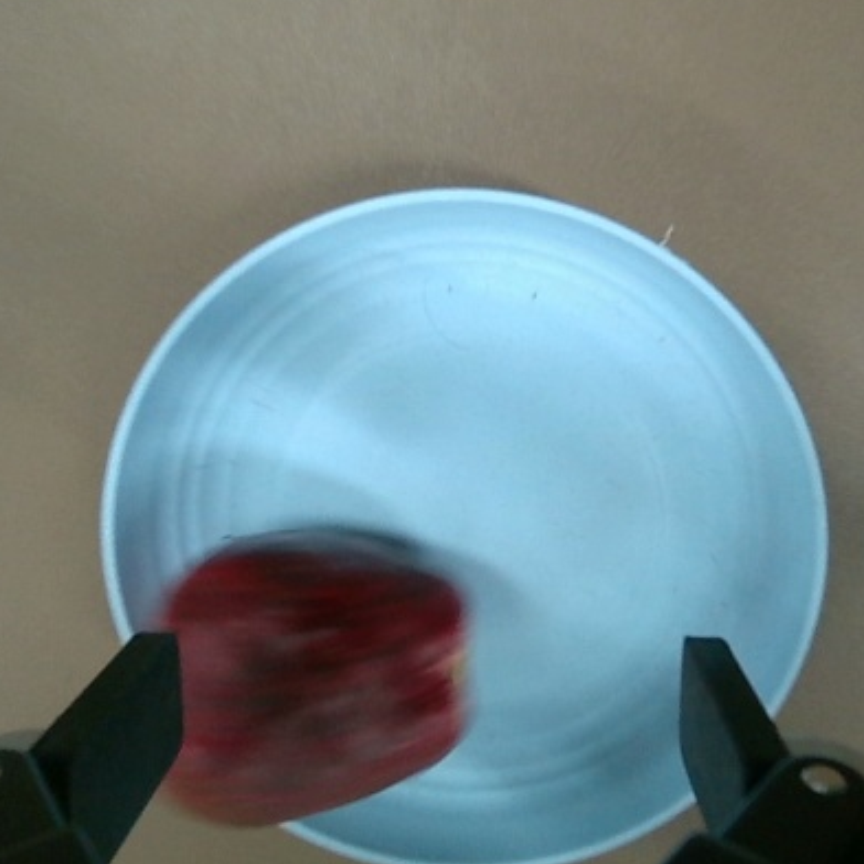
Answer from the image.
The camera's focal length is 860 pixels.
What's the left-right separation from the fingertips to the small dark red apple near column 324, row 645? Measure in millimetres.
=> Best guess: 29 millimetres to the left.
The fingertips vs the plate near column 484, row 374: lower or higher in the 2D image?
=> The fingertips are lower in the 2D image.
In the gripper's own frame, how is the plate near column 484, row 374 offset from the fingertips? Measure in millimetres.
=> It's 10 millimetres to the right, 51 millimetres up and 90 millimetres forward.
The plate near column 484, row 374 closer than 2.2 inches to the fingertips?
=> no
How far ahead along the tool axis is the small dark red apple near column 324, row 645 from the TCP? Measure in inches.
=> 1.6 inches forward.
